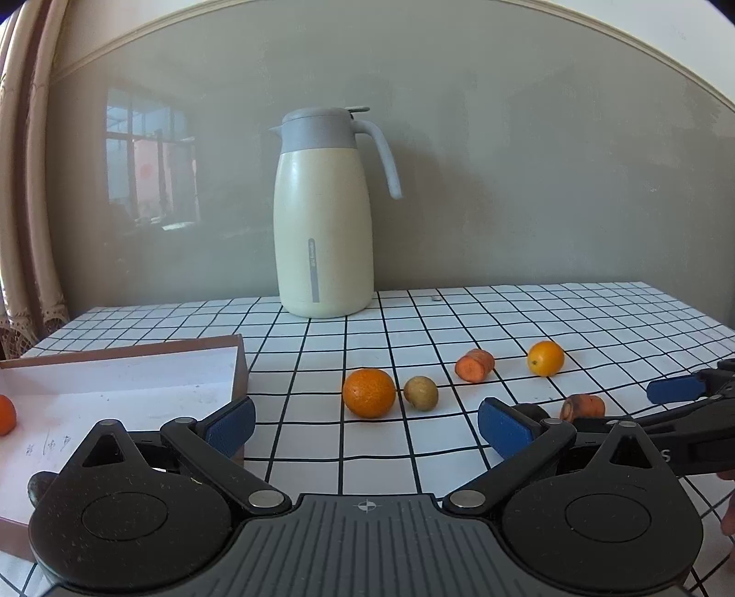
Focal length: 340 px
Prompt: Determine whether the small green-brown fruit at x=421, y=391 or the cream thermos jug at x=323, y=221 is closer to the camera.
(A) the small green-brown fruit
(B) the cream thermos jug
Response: A

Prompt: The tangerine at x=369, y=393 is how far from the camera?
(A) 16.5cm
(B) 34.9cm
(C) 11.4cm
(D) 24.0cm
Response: D

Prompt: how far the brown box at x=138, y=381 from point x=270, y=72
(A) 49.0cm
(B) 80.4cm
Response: A

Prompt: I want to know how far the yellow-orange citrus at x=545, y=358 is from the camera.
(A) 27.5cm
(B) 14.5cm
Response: A

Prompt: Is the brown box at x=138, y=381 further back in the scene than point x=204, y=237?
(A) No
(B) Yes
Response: A

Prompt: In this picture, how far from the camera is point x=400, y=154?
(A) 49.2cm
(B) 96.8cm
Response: A

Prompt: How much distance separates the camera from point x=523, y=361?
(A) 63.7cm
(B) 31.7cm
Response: B

